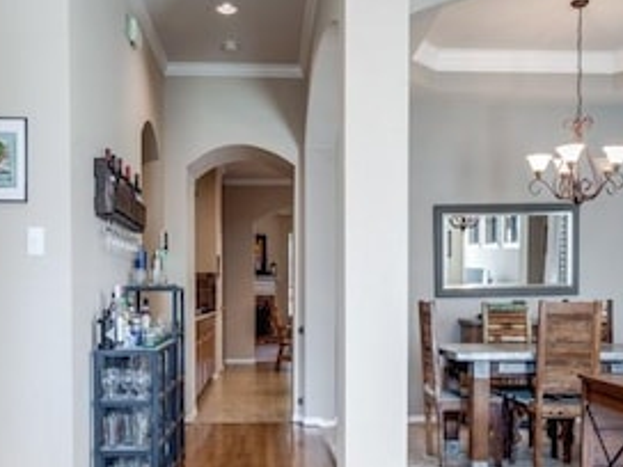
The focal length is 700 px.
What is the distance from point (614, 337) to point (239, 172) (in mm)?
6155

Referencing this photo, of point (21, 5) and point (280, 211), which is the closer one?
point (21, 5)

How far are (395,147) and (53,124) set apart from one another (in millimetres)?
1479

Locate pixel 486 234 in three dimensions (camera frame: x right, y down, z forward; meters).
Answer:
(1.56, 0.03, 6.36)

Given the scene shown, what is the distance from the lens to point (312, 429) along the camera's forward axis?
18.3 feet

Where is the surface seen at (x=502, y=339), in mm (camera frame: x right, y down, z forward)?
(1428, 814, 5256)

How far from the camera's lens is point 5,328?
3.01 meters

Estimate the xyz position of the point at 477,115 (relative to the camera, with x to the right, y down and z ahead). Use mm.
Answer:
(1475, -1025, 6477)

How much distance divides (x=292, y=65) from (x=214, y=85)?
0.67m

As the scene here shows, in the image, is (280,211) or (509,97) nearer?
(509,97)

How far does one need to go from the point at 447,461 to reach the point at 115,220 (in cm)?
258

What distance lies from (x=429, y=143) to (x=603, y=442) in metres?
3.70

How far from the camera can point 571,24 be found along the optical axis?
5.51 m

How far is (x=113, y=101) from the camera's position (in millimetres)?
3980

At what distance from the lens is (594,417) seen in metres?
3.26

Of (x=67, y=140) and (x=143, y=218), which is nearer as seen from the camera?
(x=67, y=140)

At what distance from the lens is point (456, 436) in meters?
4.98

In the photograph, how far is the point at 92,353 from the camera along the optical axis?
336 cm

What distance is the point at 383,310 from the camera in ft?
9.41

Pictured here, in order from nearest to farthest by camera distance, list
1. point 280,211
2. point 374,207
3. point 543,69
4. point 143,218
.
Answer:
point 374,207 → point 143,218 → point 543,69 → point 280,211

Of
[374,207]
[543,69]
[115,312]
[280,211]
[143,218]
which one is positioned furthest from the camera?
[280,211]

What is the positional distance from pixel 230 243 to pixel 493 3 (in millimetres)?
7675

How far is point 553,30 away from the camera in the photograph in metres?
5.66
